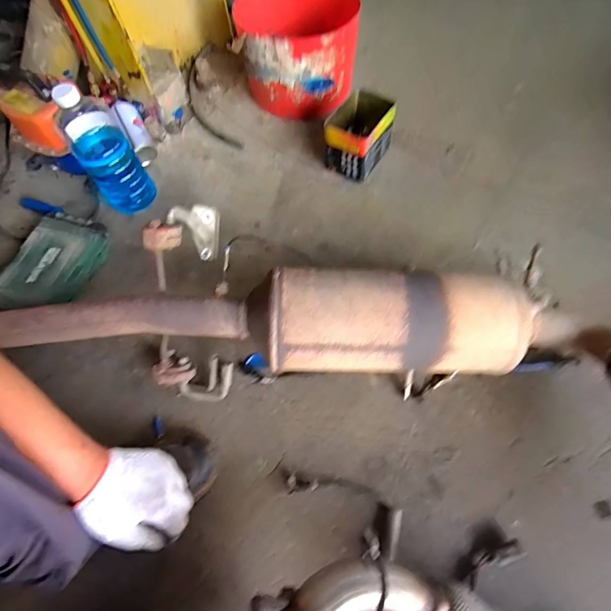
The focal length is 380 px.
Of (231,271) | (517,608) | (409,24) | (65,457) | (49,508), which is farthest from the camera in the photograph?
(409,24)

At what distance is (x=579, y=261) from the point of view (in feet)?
2.297

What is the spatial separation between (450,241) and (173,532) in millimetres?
654

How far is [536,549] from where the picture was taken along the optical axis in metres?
0.499

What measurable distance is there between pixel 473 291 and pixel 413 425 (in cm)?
23.2

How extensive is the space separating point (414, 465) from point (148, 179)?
72.9 cm

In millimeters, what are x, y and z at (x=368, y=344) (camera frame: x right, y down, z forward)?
(82, 50, 493)

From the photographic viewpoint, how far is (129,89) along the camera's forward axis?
2.592 feet

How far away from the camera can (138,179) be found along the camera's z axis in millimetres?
743

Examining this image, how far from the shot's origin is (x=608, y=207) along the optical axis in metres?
0.757

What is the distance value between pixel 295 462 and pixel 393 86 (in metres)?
0.984

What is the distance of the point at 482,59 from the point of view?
41.78 inches

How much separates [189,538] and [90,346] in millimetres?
361

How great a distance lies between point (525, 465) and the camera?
0.554 m

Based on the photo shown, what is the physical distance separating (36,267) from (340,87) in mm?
731

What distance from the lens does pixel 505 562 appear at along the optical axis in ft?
1.588

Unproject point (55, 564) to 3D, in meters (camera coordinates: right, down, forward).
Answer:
(-0.284, 0.294, 0.428)

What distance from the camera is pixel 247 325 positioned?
53.5 cm

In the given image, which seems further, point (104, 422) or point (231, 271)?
point (231, 271)

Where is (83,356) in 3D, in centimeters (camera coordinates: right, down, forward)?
(-39.1, 8.9, 66.5)

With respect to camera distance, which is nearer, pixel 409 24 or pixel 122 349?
pixel 122 349

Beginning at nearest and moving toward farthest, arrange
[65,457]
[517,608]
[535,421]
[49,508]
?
[49,508]
[65,457]
[517,608]
[535,421]

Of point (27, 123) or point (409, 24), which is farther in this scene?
point (409, 24)
